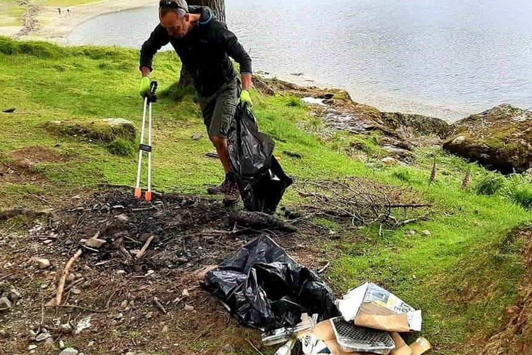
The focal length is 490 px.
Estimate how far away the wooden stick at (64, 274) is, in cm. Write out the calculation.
Edges: (79, 248), (52, 306)
True span ≈ 42.2 cm
Span in pixels = √((79 - 52)² + (306 - 248)²) = 64 px
Depth = focal length · true span / span in pixels = 490 · 42.2 / 64 = 323.1 cm
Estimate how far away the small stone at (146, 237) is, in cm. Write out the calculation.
Edges: (138, 239), (158, 236)
True span ≈ 15.5 cm
Span in pixels = √((158 - 138)² + (239 - 236)²) = 20 px
Depth = focal length · true span / span in pixels = 490 · 15.5 / 20 = 379.8 cm
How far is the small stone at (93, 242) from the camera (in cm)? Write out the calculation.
Edges: (80, 240), (104, 245)
True span ≈ 17.6 cm
Span in pixels = √((104 - 80)² + (245 - 240)²) = 25 px
Depth = focal length · true span / span in pixels = 490 · 17.6 / 25 = 345.0 cm
